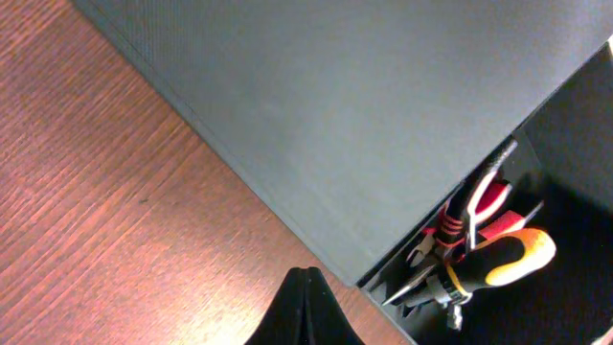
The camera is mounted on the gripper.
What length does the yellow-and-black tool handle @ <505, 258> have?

11.1 centimeters

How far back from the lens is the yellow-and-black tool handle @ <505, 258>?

20.5 centimeters

